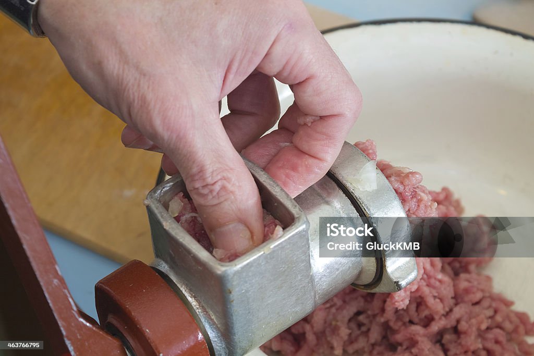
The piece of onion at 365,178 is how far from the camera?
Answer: ~36.4 cm.
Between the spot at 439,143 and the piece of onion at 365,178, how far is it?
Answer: ~18.7 cm.
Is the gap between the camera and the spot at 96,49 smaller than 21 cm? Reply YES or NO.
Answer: NO.
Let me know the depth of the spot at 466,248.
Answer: ~46.1 cm.
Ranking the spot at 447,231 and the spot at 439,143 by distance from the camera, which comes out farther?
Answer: The spot at 439,143.
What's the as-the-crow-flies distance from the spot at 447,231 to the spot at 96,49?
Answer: ~20.9 cm.
